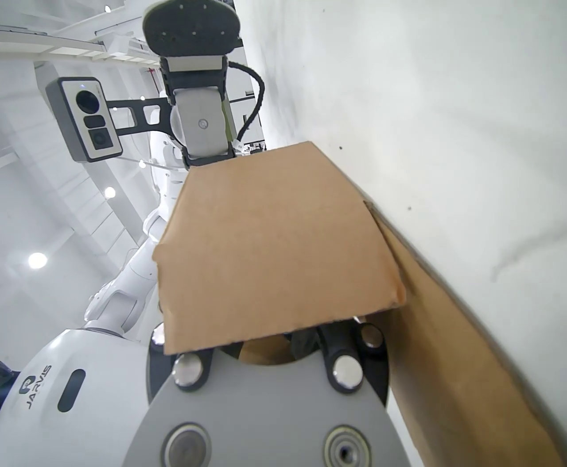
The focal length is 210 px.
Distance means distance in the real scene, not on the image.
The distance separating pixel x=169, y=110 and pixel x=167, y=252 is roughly 225 millimeters.
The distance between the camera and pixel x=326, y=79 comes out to 79 millimeters.
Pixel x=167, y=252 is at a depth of 67 millimeters.
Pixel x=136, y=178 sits 5383 millimeters from the camera.
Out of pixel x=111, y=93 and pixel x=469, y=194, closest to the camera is pixel x=469, y=194.
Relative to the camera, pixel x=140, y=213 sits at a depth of 5237 millimeters.
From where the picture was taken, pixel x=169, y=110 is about 226 millimeters away.
